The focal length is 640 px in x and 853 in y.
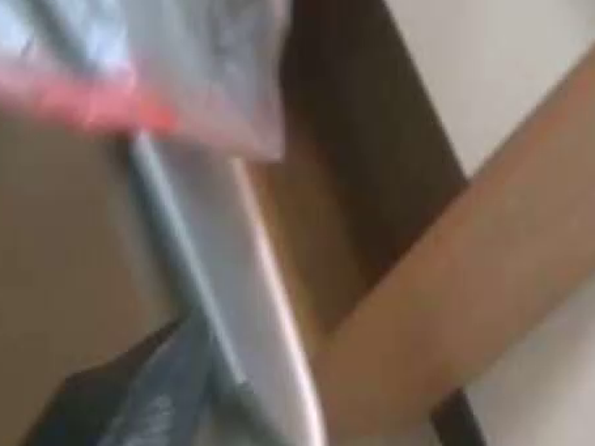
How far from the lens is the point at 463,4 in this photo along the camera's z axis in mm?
417

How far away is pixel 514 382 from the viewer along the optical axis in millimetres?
719

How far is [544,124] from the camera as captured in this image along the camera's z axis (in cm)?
37.5

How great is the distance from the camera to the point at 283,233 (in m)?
0.651
